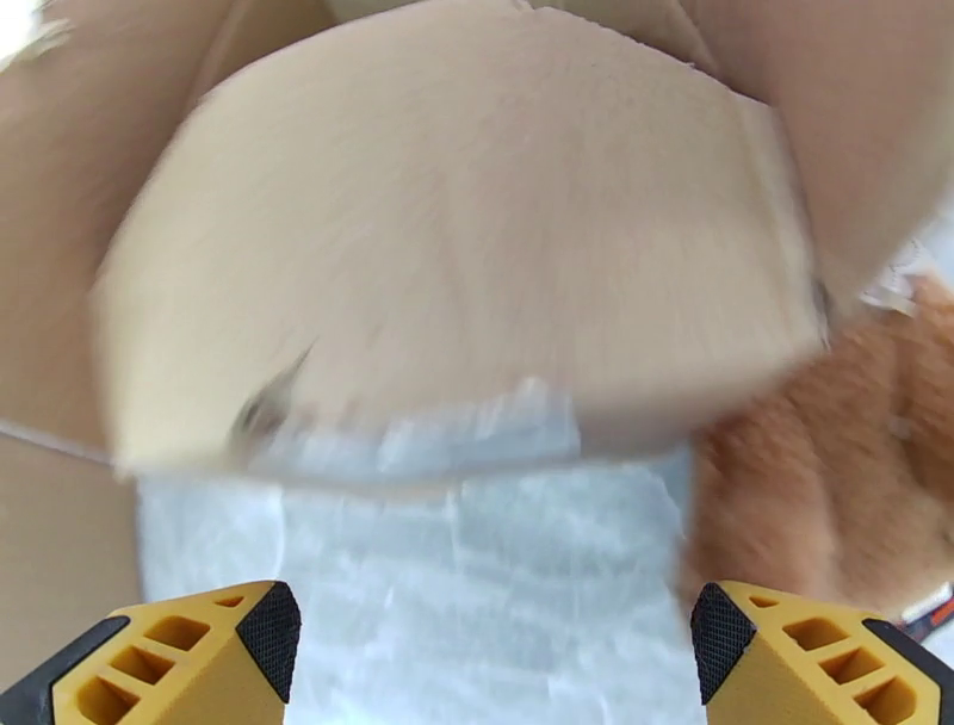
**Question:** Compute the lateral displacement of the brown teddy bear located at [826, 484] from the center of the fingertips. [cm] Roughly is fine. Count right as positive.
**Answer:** 9

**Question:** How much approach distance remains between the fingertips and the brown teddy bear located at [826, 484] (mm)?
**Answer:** 28

